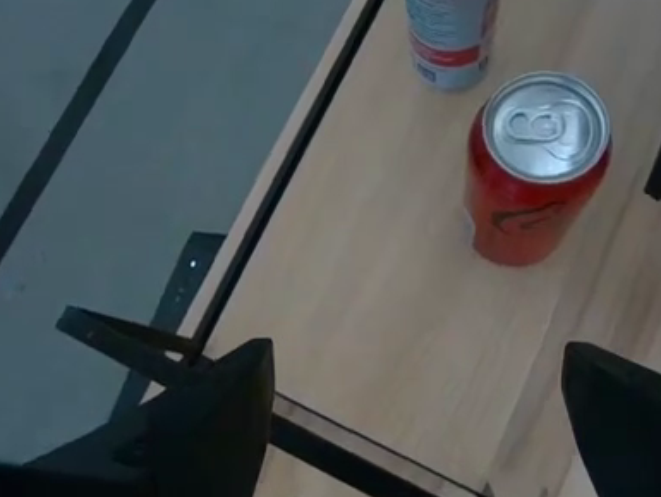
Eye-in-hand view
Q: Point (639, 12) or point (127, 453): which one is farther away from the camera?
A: point (639, 12)
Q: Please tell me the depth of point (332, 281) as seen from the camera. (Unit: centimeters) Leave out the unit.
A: 36.3
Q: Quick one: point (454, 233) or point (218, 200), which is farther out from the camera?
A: point (218, 200)
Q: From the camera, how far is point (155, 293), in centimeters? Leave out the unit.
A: 138.6
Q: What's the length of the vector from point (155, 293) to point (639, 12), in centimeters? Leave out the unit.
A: 122.6
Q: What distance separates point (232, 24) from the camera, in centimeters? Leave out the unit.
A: 157.6
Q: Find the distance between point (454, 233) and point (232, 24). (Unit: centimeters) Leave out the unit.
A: 140.2
